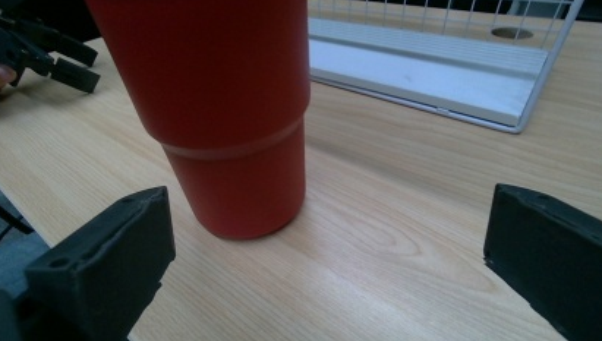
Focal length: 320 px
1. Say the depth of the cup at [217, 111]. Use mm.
Roughly 122 millimeters from the viewpoint.
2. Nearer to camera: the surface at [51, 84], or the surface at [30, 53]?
It's the surface at [30, 53].
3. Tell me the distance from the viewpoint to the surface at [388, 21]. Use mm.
Estimated at 491 millimeters.
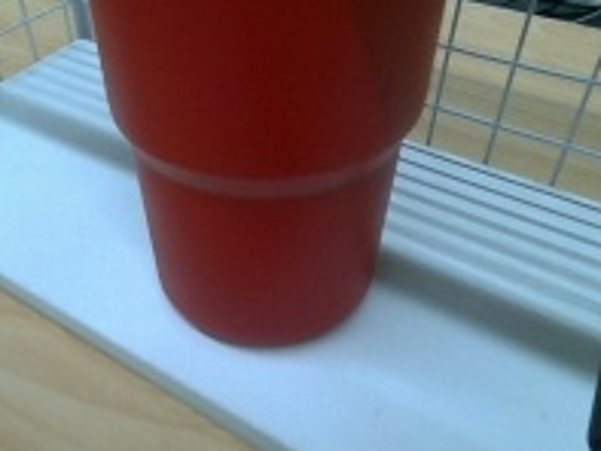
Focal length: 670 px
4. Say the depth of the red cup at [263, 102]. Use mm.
Roughly 151 millimeters from the viewpoint.
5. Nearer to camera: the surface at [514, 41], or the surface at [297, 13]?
It's the surface at [297, 13].
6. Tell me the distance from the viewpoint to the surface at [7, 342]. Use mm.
Estimated at 221 millimeters.
